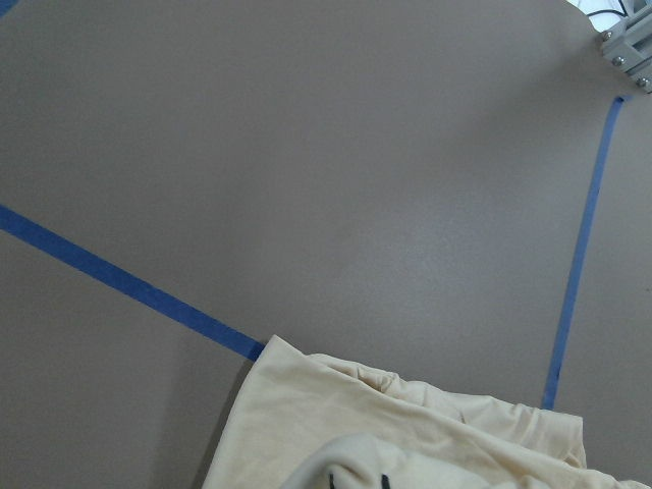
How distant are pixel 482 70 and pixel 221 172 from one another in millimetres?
227

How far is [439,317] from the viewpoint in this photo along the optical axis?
0.980ft

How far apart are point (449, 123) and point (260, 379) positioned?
222mm

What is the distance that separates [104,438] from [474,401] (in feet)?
0.674

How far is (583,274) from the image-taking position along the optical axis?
35.4 cm

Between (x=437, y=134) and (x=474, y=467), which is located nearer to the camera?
(x=474, y=467)

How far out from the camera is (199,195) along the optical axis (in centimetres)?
26.2

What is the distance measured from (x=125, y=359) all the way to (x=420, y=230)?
189 millimetres

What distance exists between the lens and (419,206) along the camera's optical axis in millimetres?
315

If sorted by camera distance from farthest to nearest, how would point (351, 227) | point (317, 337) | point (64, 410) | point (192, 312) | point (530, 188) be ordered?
point (530, 188) > point (351, 227) > point (317, 337) > point (192, 312) > point (64, 410)

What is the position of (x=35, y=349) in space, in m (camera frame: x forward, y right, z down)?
(0.216, -0.133, 0.047)

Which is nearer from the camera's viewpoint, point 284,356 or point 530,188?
point 284,356

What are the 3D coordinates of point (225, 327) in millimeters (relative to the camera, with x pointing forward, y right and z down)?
(249, -53, 42)

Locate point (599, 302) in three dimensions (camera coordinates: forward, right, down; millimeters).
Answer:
(353, 204, 41)

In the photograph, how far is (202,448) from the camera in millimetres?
231

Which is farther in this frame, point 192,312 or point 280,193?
point 280,193

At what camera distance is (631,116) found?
42.5cm

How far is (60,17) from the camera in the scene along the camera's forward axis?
25.8 cm

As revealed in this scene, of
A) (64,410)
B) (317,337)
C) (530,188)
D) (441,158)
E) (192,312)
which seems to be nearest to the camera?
(64,410)

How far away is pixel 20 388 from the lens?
0.692 ft

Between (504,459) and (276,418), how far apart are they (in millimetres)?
142

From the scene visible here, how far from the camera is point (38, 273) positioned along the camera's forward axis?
224mm

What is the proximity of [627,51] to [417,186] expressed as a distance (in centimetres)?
26.0
